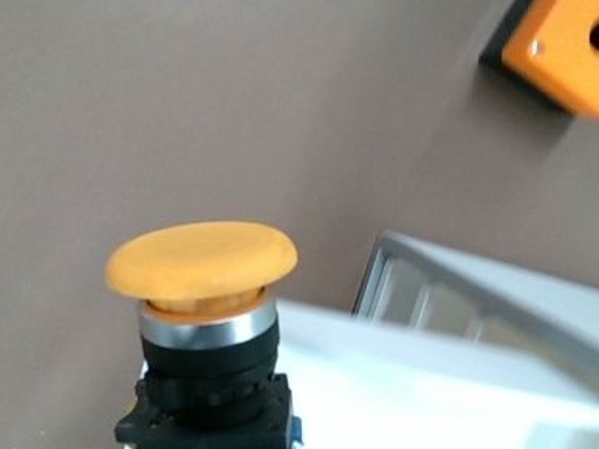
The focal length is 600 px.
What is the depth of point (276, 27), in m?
0.397
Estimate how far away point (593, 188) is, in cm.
46.3
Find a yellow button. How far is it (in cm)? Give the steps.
Location: (197, 262)
Edges: (107, 278), (295, 252)
Apparent size = √((295 - 107)² + (278 - 252)²) = 190 px
Real size ≈ 4.0 cm
Depth = focal length × real size / apparent size = 600 × 4.0 / 190 = 12.6 cm
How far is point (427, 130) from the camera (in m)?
0.431
